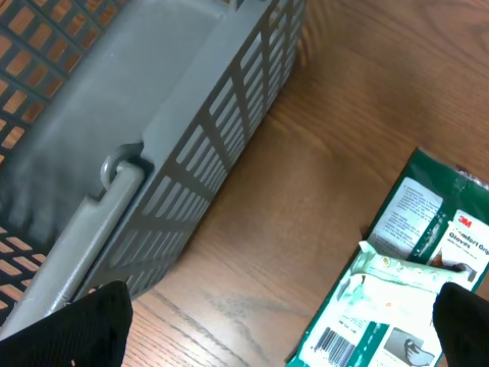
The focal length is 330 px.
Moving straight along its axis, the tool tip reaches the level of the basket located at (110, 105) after 330 millimeters.
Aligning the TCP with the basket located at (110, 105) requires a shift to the left.
